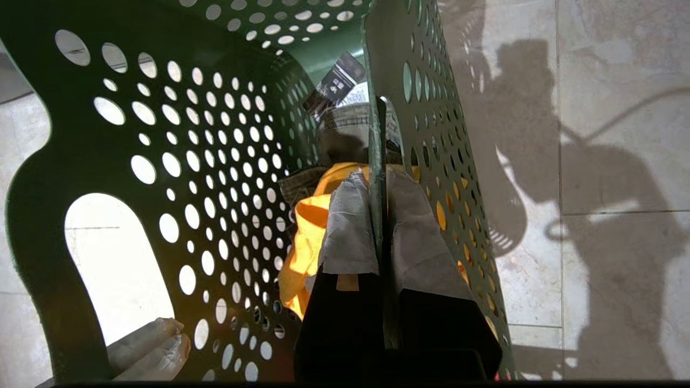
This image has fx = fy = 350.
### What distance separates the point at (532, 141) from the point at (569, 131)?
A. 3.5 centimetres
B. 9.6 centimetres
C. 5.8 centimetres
C.

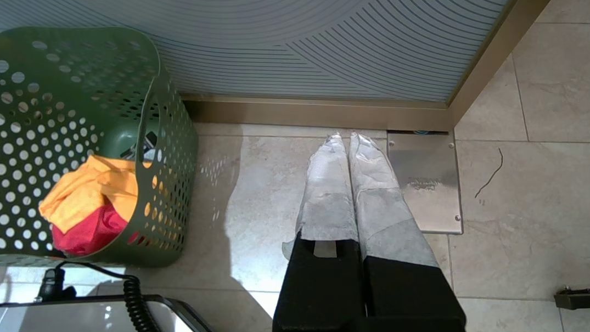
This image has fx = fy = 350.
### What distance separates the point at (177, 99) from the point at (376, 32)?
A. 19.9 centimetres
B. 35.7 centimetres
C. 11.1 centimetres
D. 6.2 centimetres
B.

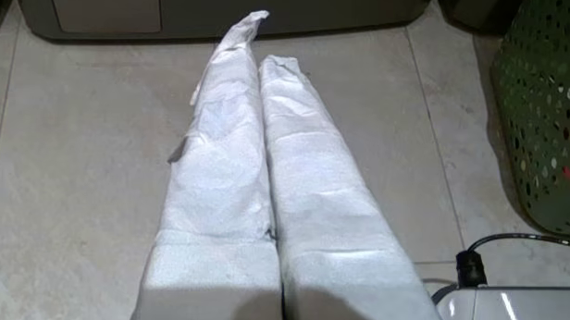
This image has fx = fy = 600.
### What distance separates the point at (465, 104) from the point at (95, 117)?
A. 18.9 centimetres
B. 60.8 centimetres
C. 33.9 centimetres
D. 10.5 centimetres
B.

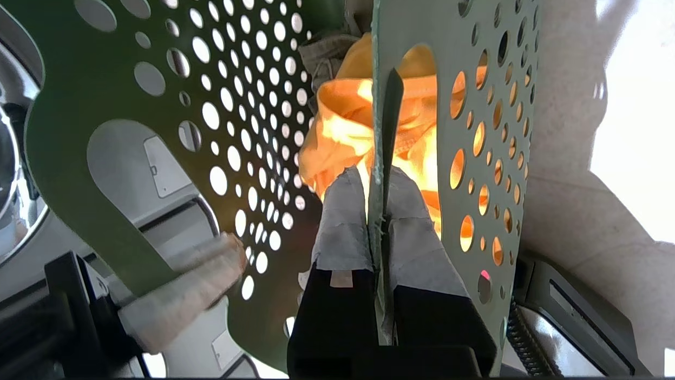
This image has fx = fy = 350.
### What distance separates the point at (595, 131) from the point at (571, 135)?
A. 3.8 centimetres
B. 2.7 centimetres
B.

